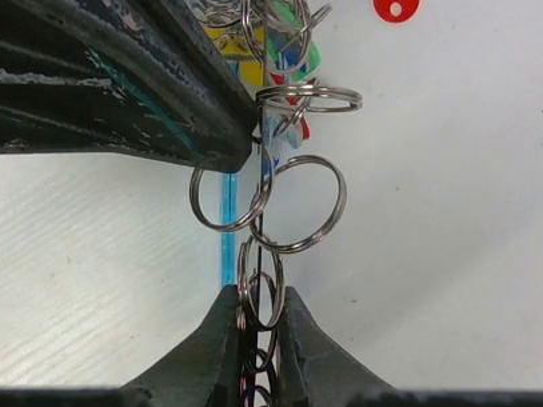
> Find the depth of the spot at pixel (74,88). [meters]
Roughly 0.089 meters.
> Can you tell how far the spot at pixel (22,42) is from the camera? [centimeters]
Roughly 7.9 centimeters.
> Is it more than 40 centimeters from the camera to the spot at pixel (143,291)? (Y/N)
N.
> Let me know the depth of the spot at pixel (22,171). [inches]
Roughly 8.8 inches.
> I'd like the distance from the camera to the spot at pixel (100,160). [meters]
Roughly 0.228 meters.
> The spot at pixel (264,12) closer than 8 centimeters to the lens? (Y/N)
N.
